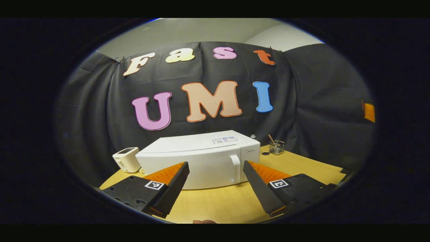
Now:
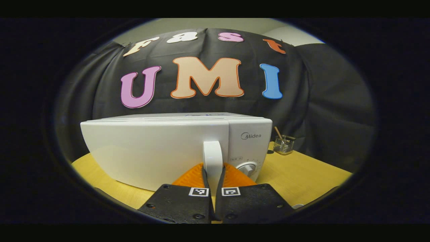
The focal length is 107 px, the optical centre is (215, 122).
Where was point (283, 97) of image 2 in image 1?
[274, 108]
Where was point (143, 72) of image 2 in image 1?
[154, 97]
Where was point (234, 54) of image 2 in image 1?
[231, 76]
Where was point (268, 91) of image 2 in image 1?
[261, 107]
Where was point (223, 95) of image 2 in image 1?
[226, 116]
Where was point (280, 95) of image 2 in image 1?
[271, 108]
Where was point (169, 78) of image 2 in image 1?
[181, 103]
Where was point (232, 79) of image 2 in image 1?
[232, 101]
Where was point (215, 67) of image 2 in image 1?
[217, 91]
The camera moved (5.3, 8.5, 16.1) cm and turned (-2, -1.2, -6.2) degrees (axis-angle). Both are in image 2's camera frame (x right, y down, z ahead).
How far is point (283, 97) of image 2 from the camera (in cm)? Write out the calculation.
In image 1: (274, 108)
Lens distortion: too large to triangulate
Depth ≈ 57.6 cm
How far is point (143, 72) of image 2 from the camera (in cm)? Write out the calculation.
In image 1: (154, 97)
Lens distortion: too large to triangulate
Depth ≈ 43.6 cm
